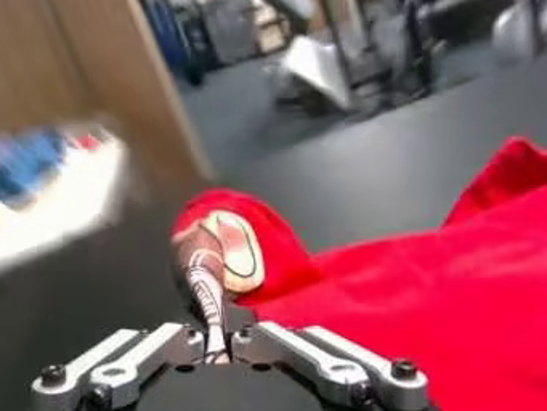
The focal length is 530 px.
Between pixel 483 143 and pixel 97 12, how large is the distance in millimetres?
811

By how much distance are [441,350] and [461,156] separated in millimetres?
203

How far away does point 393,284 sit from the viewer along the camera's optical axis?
0.305 meters

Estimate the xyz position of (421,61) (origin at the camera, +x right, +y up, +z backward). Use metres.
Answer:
(0.578, 0.575, -2.199)

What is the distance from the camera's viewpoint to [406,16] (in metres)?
2.096

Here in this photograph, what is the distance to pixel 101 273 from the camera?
0.455m

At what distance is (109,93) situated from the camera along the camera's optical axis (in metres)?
1.174

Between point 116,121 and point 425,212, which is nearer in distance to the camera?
point 425,212

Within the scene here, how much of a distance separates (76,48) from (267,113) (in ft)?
8.693

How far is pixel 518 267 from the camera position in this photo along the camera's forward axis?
285 mm

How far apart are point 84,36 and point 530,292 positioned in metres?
1.099

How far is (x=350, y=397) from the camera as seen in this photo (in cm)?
16.1

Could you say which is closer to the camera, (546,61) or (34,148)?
(546,61)

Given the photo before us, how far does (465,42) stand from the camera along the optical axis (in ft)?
11.868

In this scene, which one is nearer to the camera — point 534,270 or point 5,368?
point 534,270

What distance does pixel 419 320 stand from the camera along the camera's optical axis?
0.946 ft

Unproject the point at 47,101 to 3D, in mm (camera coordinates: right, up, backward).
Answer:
(-577, 264, -1268)
